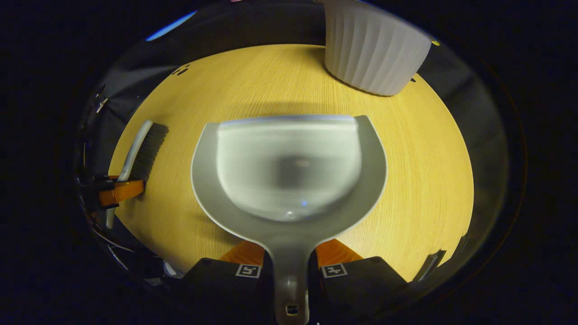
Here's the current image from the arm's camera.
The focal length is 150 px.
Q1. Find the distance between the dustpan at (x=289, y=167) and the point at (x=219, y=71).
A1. 34.7 cm

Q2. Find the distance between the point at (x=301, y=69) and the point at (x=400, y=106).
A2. 22.6 cm

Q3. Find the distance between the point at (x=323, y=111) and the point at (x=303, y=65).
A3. 17.4 cm

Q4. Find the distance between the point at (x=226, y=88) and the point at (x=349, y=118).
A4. 24.1 cm

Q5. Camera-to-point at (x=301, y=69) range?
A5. 24.5 cm

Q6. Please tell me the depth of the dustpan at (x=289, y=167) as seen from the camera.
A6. 15.7 cm

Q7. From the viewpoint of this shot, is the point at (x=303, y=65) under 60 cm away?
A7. yes

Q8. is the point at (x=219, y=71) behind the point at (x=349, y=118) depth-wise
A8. yes

